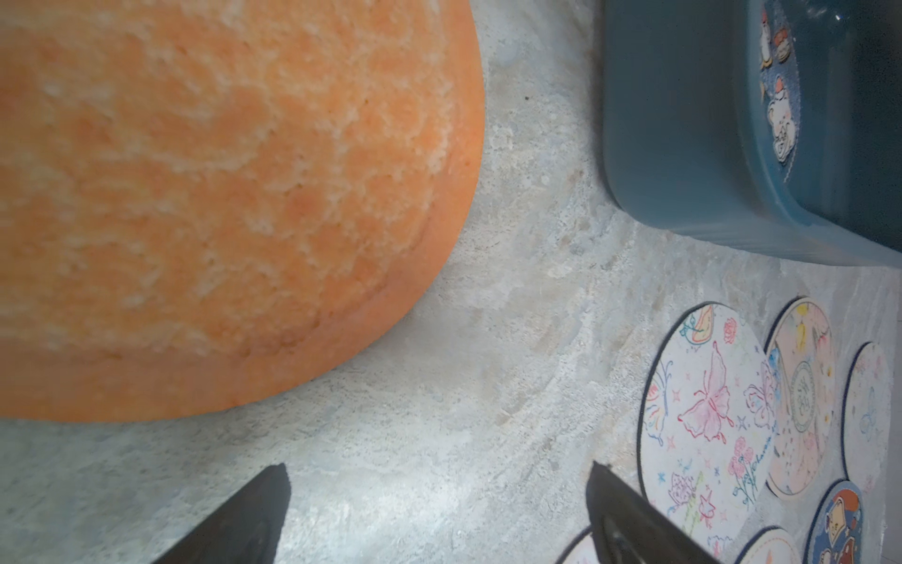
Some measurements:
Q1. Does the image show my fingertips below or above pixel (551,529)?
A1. Above

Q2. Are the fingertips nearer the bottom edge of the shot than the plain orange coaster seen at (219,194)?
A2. Yes

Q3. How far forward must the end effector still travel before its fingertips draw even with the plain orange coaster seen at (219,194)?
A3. ~31 millimetres

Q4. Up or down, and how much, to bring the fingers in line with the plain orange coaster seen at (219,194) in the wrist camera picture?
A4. Up: 70 millimetres

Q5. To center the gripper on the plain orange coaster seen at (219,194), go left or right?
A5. Left

